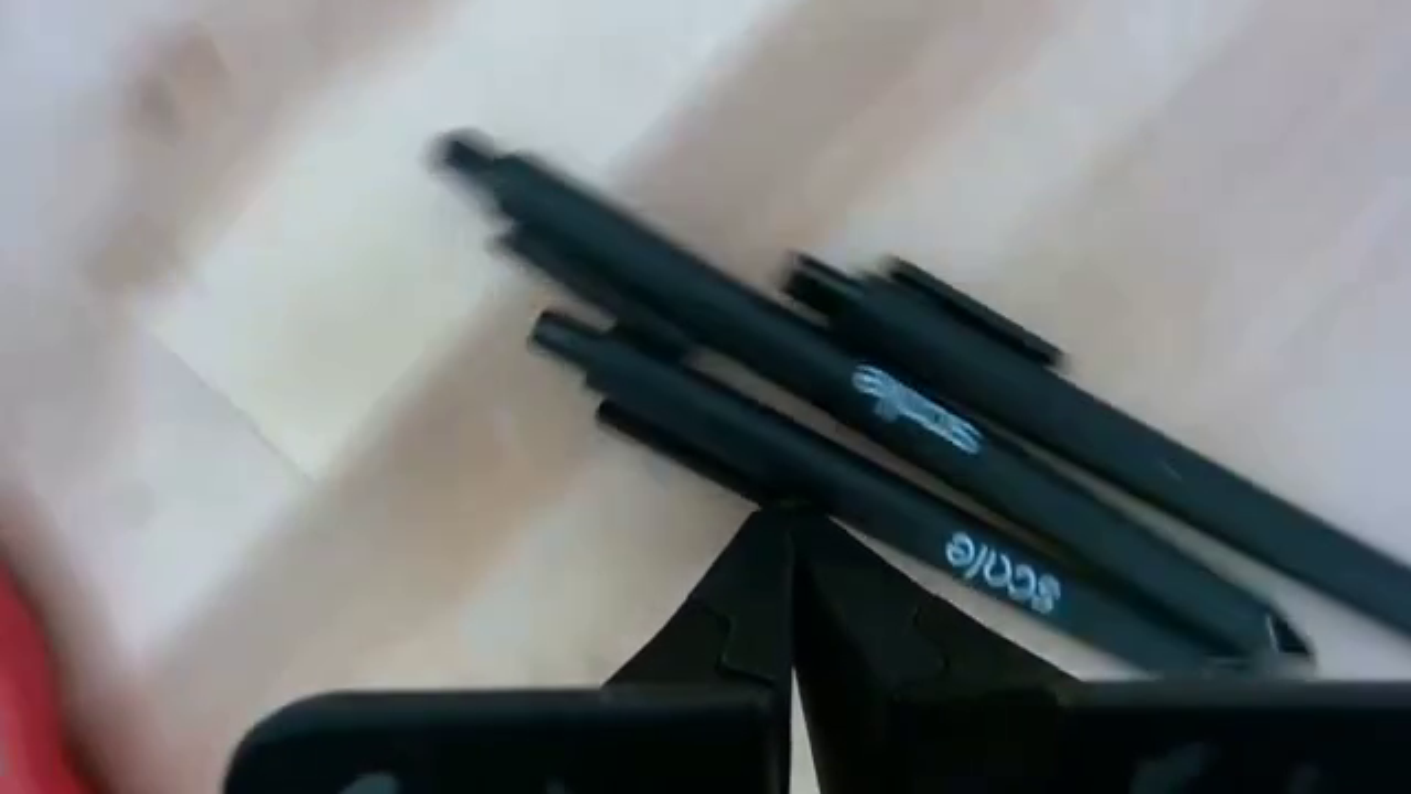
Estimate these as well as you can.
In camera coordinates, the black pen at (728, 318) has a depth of 9.4 cm.
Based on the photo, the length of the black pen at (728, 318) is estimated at 13.5 cm.
